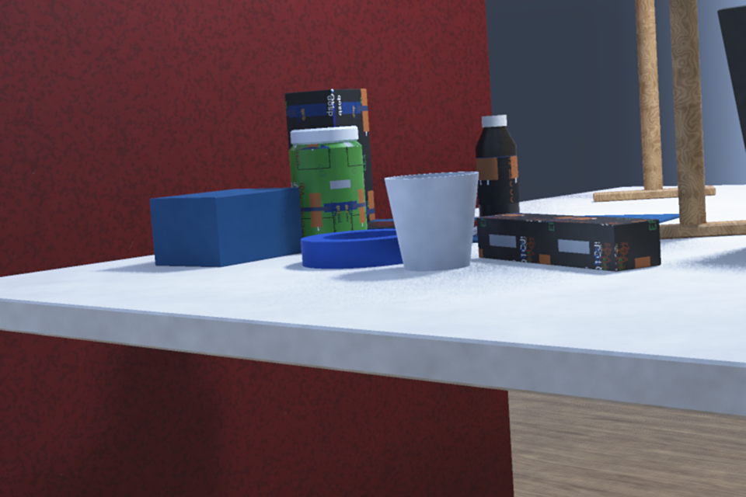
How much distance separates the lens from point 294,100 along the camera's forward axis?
5.210 feet

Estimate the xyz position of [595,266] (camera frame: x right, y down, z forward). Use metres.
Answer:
(0.173, 0.014, 1.020)

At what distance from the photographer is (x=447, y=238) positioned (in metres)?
1.080

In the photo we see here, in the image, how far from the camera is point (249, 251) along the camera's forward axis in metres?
1.261

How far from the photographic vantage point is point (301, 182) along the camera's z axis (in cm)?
131.3

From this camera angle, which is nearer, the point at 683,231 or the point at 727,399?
the point at 727,399

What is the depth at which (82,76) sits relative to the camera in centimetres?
165.3

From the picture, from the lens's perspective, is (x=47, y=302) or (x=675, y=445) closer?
(x=47, y=302)

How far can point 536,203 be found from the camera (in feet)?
5.981

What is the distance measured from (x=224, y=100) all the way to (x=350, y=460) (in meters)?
0.589

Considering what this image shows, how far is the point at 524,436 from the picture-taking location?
3343 millimetres

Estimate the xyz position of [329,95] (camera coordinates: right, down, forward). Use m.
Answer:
(-0.053, -0.183, 1.568)

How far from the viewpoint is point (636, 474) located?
292.9cm

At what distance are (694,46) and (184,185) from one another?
0.800 metres

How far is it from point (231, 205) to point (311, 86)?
723mm

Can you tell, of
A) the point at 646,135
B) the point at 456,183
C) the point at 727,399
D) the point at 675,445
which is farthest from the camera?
the point at 675,445

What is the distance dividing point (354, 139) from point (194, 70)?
1.725ft

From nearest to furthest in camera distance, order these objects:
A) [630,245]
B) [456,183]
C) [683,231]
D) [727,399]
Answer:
[727,399], [630,245], [456,183], [683,231]

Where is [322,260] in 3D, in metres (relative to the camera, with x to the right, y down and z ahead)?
(-0.045, 0.011, 1.159)

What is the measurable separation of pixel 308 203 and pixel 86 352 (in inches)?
19.55

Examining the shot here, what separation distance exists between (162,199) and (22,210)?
393mm

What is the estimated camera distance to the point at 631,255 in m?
1.005
